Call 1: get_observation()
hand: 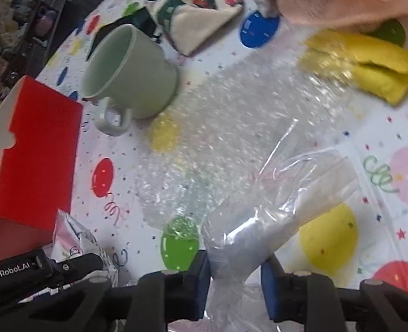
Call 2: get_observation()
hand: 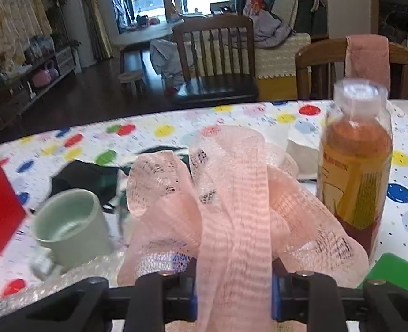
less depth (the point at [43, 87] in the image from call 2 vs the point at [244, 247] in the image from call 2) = The point at [244, 247] in the image from call 2.
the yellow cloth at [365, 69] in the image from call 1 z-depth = 19.6 cm.
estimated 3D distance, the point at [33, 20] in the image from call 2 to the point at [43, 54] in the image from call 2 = 46.7 cm.
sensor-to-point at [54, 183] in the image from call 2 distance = 50.2 cm.
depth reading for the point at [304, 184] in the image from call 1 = 13.5 cm.
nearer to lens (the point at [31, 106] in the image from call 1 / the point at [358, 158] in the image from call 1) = The point at [358, 158] in the image from call 1.
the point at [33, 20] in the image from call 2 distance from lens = 339.0 cm.
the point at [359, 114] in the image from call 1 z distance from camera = 19.7 cm.
